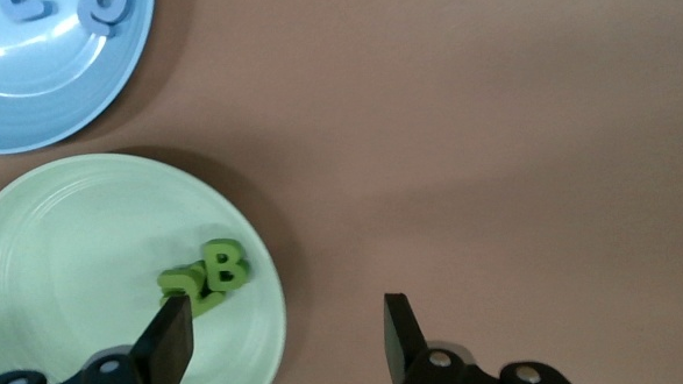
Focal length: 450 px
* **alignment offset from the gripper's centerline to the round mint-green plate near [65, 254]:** left by 14.8cm / down by 2.3cm
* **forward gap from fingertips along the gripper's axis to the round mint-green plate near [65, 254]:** 11.9cm
